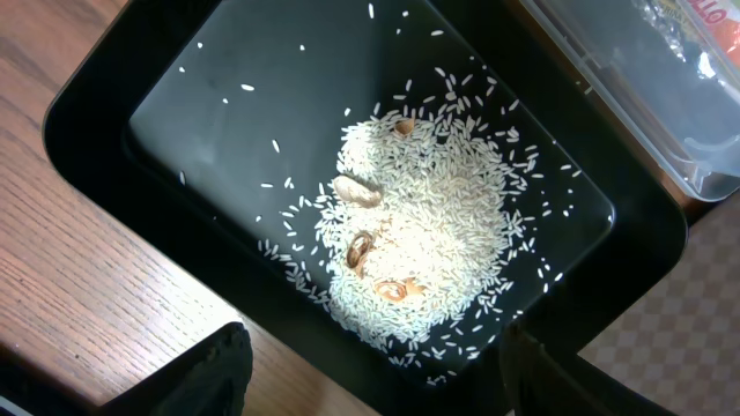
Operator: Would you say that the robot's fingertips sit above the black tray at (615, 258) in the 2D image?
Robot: no
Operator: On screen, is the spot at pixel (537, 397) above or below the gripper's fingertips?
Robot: below
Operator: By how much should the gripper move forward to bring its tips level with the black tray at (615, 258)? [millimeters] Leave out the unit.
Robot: 115
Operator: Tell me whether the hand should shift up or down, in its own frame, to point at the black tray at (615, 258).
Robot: down
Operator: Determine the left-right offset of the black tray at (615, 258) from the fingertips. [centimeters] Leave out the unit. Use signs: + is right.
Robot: 14.4
